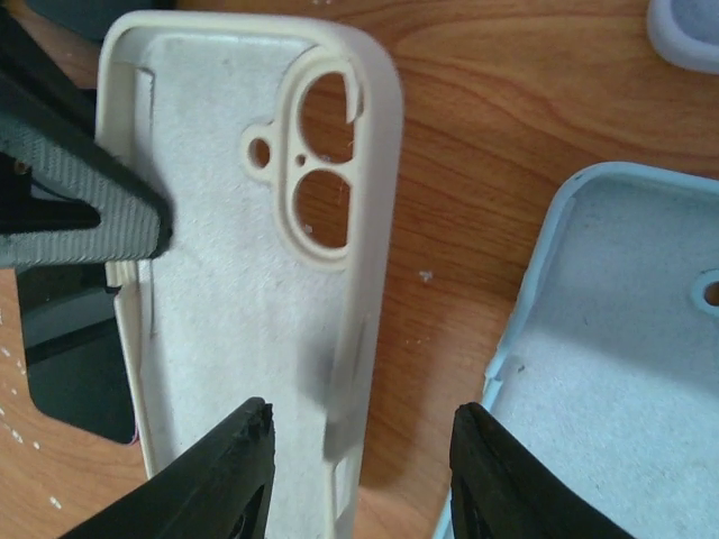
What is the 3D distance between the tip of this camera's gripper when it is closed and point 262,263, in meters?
0.042

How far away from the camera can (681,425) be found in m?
0.111

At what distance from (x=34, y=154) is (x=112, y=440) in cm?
14.1

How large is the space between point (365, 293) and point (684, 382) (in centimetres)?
8.8

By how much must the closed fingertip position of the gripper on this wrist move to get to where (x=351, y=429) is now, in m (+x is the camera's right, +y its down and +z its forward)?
(-0.003, 0.004, 0.003)

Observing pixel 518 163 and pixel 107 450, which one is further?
pixel 107 450

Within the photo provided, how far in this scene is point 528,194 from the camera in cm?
12.1

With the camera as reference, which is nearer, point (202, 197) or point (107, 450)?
point (202, 197)

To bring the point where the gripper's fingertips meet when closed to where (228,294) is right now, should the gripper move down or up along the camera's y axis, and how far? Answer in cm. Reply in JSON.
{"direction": "up", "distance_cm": 2.6}

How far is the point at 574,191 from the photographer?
10.8 centimetres

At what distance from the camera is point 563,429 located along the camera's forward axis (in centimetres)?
12.3

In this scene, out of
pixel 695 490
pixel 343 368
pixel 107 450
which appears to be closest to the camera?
pixel 343 368

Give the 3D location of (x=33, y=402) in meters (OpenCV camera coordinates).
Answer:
(-0.166, 0.069, 0.221)

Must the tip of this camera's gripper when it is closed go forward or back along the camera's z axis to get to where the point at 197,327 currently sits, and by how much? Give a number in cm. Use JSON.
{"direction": "forward", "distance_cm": 2.3}

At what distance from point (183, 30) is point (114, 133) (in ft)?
0.106

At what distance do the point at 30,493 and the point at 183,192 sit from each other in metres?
0.231

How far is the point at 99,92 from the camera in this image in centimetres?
10.1

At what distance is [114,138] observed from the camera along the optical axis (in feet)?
0.351

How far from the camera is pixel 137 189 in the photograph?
106mm

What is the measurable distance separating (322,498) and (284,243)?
0.223ft

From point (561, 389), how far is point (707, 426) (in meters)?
0.034

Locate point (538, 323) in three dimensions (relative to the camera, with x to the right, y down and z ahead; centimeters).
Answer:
(4.9, 1.6, 12.1)

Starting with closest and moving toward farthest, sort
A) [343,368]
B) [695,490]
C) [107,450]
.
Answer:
[343,368], [695,490], [107,450]

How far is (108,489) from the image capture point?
0.210 metres

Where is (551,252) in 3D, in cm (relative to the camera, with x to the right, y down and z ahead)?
(5.0, -0.4, 11.5)

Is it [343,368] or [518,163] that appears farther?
[518,163]

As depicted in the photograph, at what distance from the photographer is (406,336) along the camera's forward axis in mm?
141
